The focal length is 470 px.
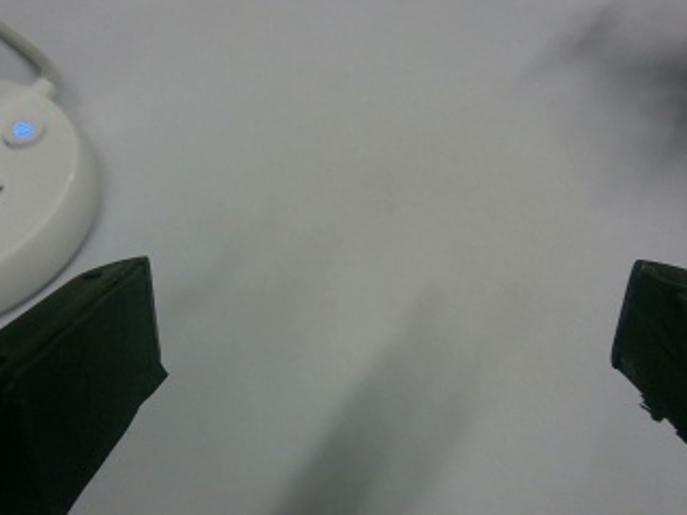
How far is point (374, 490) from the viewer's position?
162 millimetres

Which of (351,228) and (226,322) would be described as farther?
(351,228)

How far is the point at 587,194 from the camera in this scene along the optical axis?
24.9 cm

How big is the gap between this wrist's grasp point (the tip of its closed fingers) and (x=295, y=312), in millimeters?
86

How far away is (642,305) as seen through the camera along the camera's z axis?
0.080 m

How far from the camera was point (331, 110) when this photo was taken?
0.260 meters

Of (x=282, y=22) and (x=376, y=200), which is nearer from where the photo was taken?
(x=376, y=200)

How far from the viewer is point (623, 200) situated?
0.250 metres

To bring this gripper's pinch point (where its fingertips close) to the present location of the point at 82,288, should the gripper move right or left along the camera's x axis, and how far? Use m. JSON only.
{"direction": "left", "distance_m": 0.052}

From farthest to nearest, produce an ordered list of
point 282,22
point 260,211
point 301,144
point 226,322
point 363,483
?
point 282,22 → point 301,144 → point 260,211 → point 226,322 → point 363,483

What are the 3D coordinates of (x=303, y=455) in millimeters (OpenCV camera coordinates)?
(-14, 70, 165)

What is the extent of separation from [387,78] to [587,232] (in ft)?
0.470

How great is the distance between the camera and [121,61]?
0.855 ft

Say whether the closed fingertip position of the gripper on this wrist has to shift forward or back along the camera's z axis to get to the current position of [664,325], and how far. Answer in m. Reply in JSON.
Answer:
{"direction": "back", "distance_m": 0.038}

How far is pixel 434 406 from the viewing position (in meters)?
0.180

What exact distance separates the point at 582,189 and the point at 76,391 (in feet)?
0.835

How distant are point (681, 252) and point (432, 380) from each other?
0.507ft

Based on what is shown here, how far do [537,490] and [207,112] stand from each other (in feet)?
0.755

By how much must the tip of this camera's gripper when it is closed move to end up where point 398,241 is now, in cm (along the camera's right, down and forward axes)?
(1.6, -1.5, 10.5)

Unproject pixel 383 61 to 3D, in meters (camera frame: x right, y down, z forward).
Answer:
(0.025, -0.122, 0.288)

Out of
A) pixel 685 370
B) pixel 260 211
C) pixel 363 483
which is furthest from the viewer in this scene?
pixel 260 211

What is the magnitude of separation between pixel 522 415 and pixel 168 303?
0.485ft

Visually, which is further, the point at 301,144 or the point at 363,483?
the point at 301,144

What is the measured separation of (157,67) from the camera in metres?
0.261

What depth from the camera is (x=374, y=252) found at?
21.4 centimetres

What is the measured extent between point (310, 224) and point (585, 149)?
0.556 ft

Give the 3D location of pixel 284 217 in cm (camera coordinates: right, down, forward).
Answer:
(-2.7, -1.9, 21.8)
